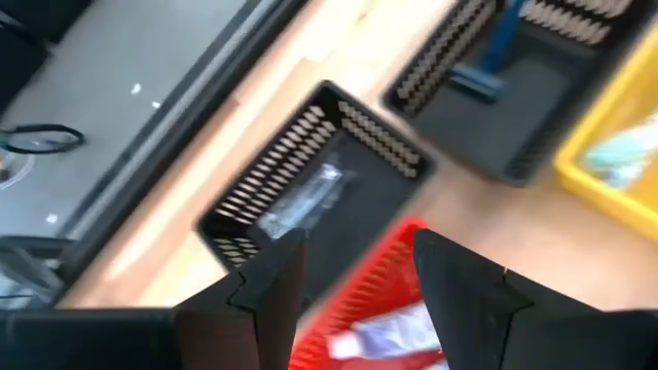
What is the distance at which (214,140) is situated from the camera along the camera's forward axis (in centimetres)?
34.2

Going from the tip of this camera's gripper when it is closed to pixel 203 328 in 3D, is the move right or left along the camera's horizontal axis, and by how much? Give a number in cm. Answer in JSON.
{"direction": "left", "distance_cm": 2.6}

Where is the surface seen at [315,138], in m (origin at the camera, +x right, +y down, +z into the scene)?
(-0.014, -0.044, 0.288)

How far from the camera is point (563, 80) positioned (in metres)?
0.260

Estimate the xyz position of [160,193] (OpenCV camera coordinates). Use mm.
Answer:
(-177, 5, 343)

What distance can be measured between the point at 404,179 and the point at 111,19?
2296 mm

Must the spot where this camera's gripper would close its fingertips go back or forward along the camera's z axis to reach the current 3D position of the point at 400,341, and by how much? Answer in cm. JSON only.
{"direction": "forward", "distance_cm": 12.1}

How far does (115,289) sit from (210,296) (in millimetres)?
336

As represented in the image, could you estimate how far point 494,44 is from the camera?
259mm

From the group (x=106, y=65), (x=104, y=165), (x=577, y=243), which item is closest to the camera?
(x=577, y=243)

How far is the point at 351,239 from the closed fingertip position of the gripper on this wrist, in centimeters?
16.5

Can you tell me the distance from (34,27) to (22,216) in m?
1.038

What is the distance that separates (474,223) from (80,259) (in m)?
0.373

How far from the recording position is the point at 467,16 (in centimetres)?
25.9

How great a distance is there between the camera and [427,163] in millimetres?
225

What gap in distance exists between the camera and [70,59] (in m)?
1.895

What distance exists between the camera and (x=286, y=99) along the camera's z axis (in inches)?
13.00

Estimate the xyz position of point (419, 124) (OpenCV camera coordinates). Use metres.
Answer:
(0.062, -0.045, 0.234)

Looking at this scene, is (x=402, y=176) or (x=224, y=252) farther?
(x=402, y=176)

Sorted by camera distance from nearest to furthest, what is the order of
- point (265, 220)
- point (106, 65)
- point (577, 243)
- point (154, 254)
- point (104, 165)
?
1. point (577, 243)
2. point (265, 220)
3. point (154, 254)
4. point (104, 165)
5. point (106, 65)

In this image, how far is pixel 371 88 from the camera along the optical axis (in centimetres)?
30.7

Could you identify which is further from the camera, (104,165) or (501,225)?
(104,165)

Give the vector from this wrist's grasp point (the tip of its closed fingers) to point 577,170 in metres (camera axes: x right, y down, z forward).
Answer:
(0.132, -0.030, 0.082)

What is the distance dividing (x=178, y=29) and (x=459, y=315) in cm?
202.5

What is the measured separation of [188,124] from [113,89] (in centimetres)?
178.9

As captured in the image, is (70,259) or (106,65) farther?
(106,65)

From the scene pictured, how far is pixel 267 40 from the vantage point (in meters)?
0.345
